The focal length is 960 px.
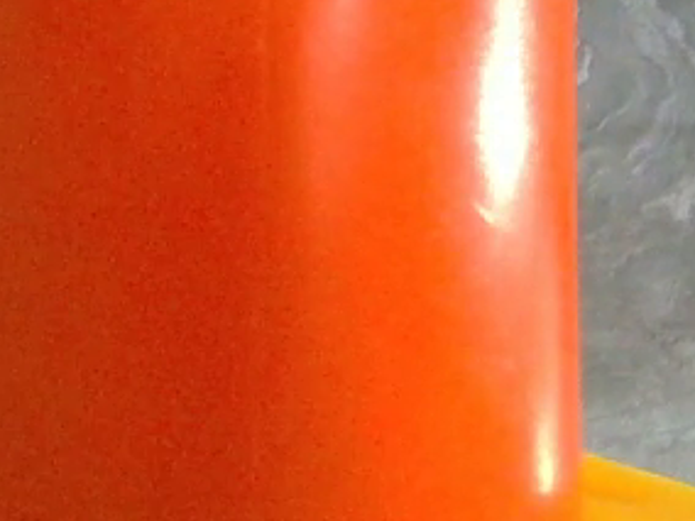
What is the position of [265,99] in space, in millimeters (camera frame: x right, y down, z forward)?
(-4, -8, 50)

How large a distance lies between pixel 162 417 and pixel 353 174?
1.6 cm

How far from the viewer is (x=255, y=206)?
1.98 inches

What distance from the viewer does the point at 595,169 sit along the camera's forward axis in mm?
441

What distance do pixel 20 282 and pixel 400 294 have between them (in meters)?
0.02

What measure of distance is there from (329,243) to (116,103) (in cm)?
1.3

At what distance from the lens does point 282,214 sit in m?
0.05

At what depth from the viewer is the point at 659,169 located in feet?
1.46

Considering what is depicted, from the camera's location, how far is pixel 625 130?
18.21 inches

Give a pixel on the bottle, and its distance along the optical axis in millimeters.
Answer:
(223, 282), 50 millimeters

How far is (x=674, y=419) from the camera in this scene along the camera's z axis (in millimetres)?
351

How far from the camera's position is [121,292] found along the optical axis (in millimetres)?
50

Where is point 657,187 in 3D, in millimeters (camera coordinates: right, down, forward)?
(132, -33, 438)

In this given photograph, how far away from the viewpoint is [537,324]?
0.06 meters
